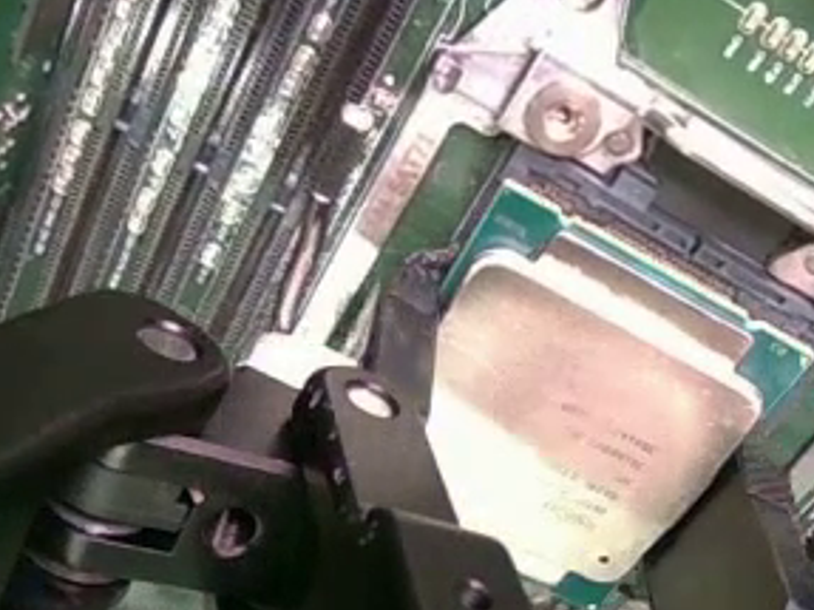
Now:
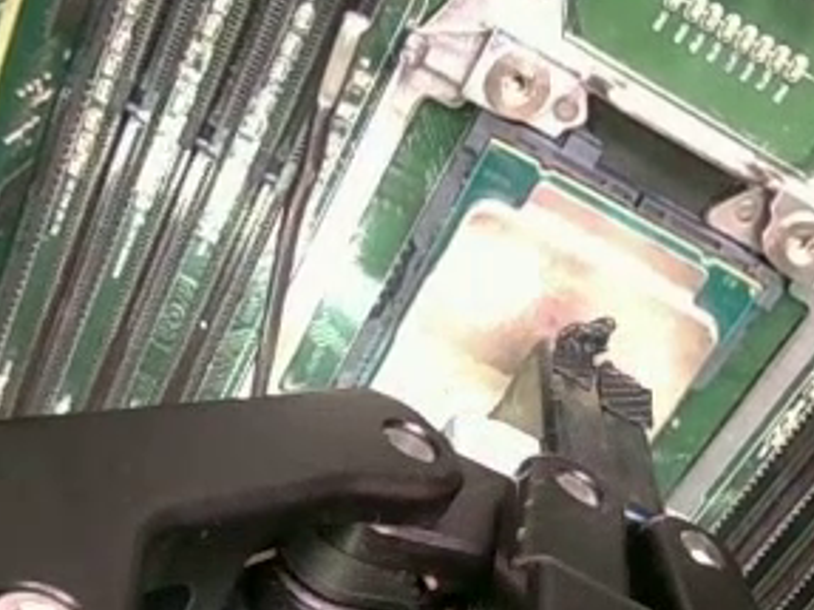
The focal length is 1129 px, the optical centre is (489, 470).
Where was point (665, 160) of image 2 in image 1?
[728, 204]
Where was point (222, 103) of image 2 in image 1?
[225, 122]
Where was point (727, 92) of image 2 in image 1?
[805, 129]
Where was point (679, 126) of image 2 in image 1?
[747, 171]
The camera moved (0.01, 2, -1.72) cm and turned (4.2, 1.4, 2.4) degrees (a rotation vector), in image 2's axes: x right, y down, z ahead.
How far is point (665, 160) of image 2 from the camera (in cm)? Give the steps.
In image 1: (728, 204)
Lens distortion: small
Without the rotation = (728, 204) rotated by (-4.2, -1.4, -2.4) degrees = (687, 282)
Shift in y = 282 - 160 = 122 px
Pixels from centre = 282 - 470 = -188 px
Depth = (focal length · move down - pixels from centre · move ahead) / shift = (1129 · 2 - (-188) · (-1.72)) / 122 = (2258 - 323.36) / 122 = 1934.64 / 122 = 15.9 cm
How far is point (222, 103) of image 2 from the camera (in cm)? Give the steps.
In image 1: (225, 122)
Lens distortion: small
Without the rotation = (225, 122) rotated by (-4.2, -1.4, -2.4) degrees = (189, 221)
Shift in y = 221 - 103 = 118 px
Pixels from centre = 221 - 470 = -249 px
Depth = (focal length · move down - pixels from centre · move ahead) / shift = (1129 · 2 - (-249) · (-1.72)) / 118 = (2258 - 428.28) / 118 = 1829.72 / 118 = 15.5 cm
